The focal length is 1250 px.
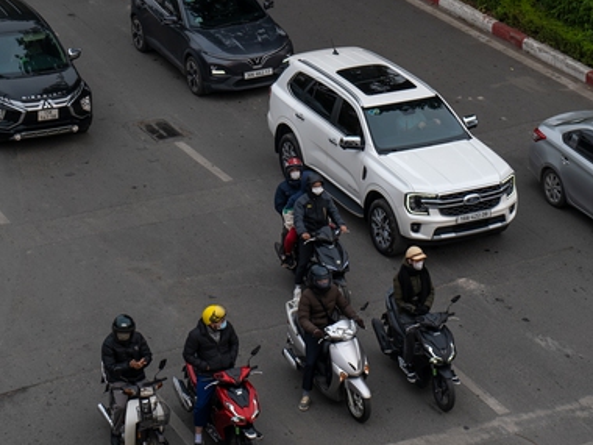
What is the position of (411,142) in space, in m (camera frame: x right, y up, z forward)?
(1.55, 1.07, 16.79)

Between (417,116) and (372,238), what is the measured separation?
5.95 ft

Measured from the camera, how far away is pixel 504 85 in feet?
71.0

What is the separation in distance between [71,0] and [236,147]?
25.7ft

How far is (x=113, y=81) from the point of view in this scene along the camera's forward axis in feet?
72.2

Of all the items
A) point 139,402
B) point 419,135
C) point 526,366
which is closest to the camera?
point 139,402

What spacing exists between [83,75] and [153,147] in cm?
329

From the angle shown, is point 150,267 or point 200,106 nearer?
point 150,267

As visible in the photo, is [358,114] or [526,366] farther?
[358,114]

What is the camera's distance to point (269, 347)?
1452 centimetres

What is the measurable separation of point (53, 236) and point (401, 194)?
15.7 ft

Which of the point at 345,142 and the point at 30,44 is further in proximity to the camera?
the point at 30,44

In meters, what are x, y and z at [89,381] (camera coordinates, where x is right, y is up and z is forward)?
(-2.26, -1.74, 13.85)

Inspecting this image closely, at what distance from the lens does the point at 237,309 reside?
15248 mm

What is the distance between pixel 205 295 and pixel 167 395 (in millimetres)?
2070

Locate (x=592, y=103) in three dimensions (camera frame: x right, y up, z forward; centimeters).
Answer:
(500, 201, 2096)

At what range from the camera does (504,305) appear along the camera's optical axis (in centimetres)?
1532

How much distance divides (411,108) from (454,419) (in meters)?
5.39

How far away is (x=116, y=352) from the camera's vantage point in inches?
477

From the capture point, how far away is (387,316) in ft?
45.7

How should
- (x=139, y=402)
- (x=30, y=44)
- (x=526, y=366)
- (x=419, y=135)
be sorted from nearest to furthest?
(x=139, y=402)
(x=526, y=366)
(x=419, y=135)
(x=30, y=44)

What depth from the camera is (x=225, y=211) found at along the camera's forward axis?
17661 millimetres

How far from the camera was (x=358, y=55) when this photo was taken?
1872cm
